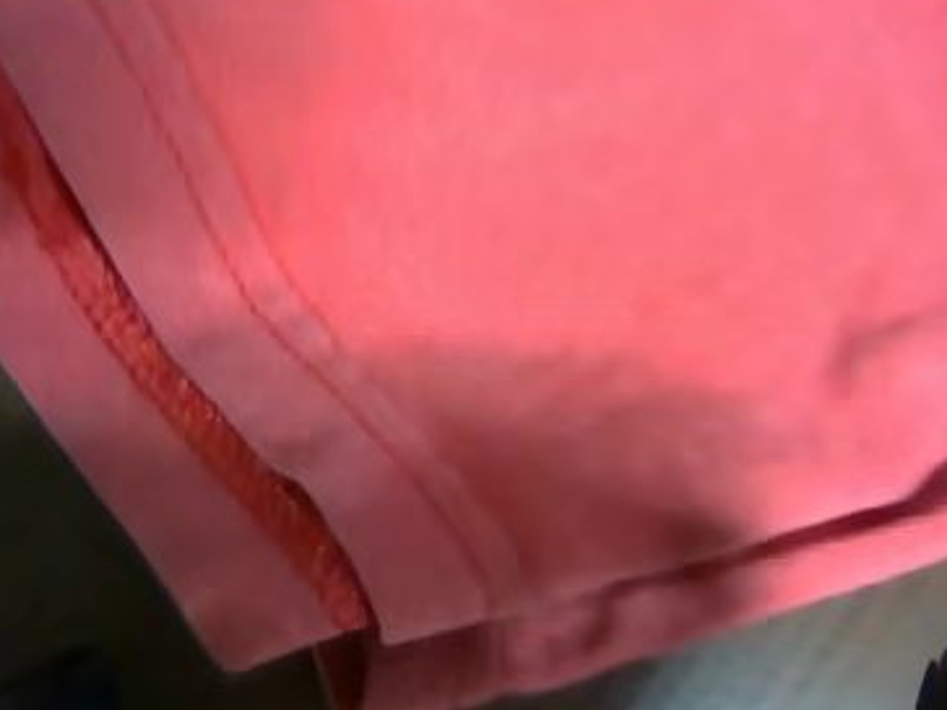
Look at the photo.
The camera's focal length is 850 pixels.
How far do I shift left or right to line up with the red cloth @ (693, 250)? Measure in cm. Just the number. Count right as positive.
2.8
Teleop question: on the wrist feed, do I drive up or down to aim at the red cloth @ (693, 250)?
up
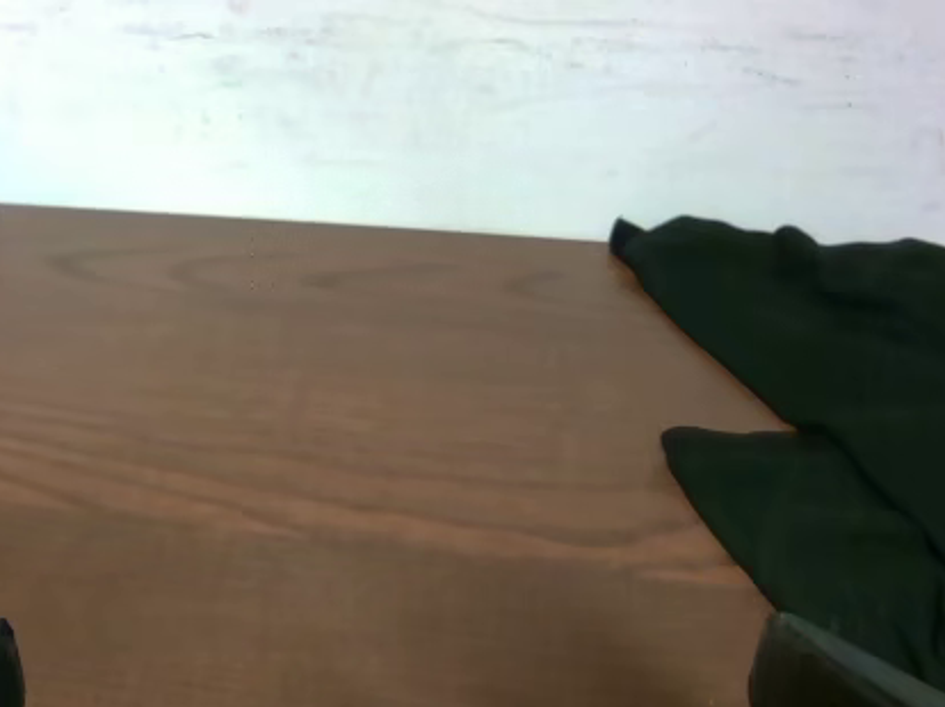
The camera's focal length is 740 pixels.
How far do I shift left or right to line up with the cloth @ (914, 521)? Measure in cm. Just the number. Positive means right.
22.7
